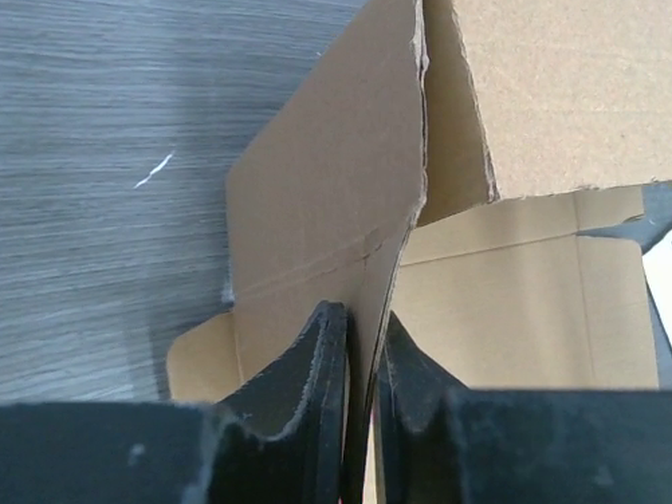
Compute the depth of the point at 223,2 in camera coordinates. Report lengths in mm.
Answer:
272
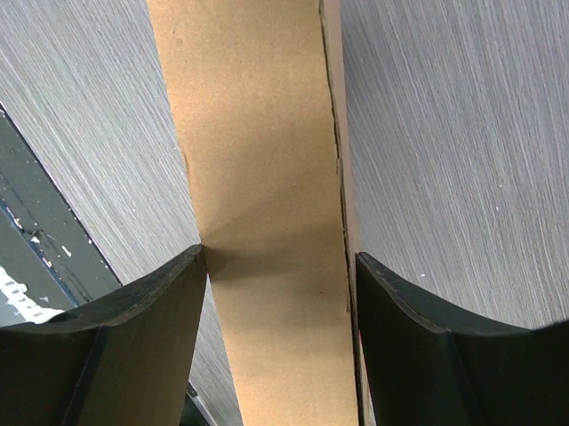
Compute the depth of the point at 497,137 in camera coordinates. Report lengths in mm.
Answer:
290
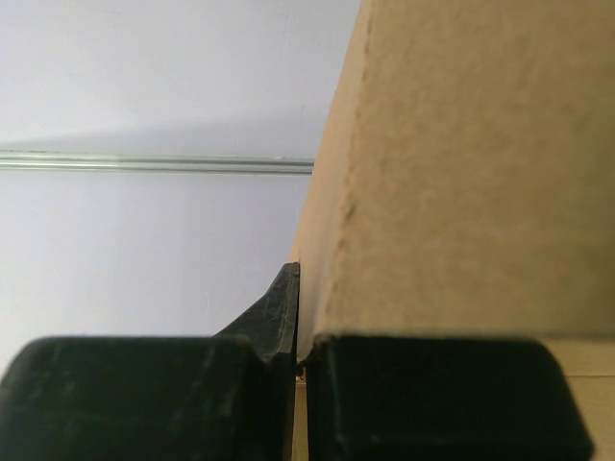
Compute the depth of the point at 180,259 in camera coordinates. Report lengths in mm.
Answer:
793
